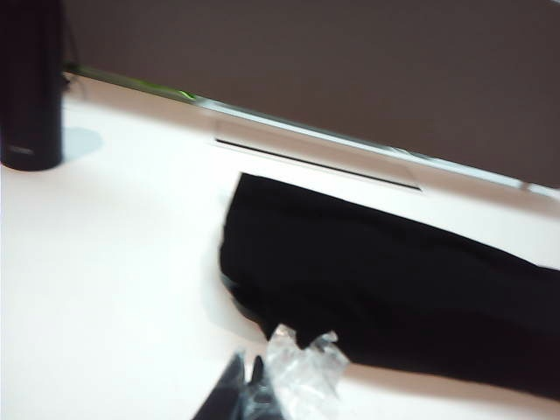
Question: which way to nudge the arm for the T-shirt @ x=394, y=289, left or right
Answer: right

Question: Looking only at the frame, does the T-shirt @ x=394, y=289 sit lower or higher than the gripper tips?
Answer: higher

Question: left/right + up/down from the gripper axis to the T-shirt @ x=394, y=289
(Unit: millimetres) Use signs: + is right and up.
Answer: (121, -199)

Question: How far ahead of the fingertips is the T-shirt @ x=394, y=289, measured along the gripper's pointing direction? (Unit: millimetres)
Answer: 268

